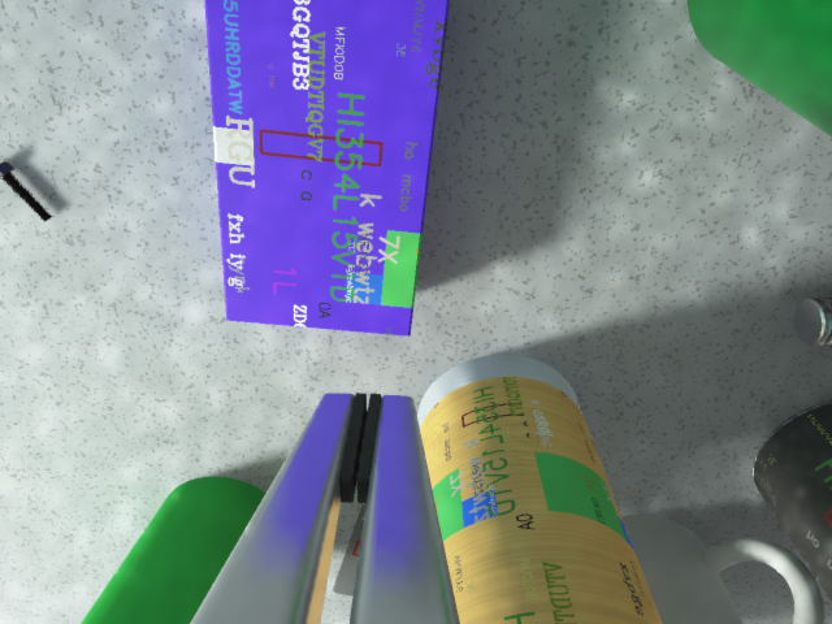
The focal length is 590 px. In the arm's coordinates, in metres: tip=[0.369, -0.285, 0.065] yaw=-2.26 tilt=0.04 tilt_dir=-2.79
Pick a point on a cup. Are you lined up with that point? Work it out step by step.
Cup: at (178, 554)
Spot straight below the gripper: (385, 242)
Error right in the image: about -0.080 m
Error up in the image: about -0.124 m
Image right, in the arm's axes = (cos(yaw), sin(yaw)) = (cos(-2.26), sin(-2.26)) = (-0.636, -0.772)
Image up, in the arm's axes = (-sin(yaw), cos(yaw)) = (0.772, -0.636)
Move = error right * image right + error up * image up = -0.080 * (-0.636, -0.772) + (-0.124) * (0.772, -0.636) = (-0.045, 0.141) m
Target = tip + move = (0.369, -0.285) + (-0.045, 0.141) = (0.324, -0.144) m
Length of the move = sqrt((-0.045)^2 + 0.141^2) = 0.148 m
Lined up (within 0.02 m)? 0.148 >= 0.02, so no
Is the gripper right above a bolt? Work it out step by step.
Bolt: at (21, 190)
Spot straight below the gripper: (385, 242)
Error right in the image: about -0.124 m
Error up in the image: about 0.006 m
Image right, in the arm's axes = (cos(yaw), sin(yaw)) = (cos(-2.26), sin(-2.26)) = (-0.636, -0.772)
Image up, in the arm's axes = (-sin(yaw), cos(yaw)) = (0.772, -0.636)
Move = error right * image right + error up * image up = -0.124 * (-0.636, -0.772) + 0.006 * (0.772, -0.636) = (0.083, 0.092) m
Target = tip + move = (0.369, -0.285) + (0.083, 0.092) = (0.452, -0.193) m
Length of the move = sqrt(0.083^2 + 0.092^2) = 0.124 m
Lined up (within 0.02 m)? 0.124 >= 0.02, so no
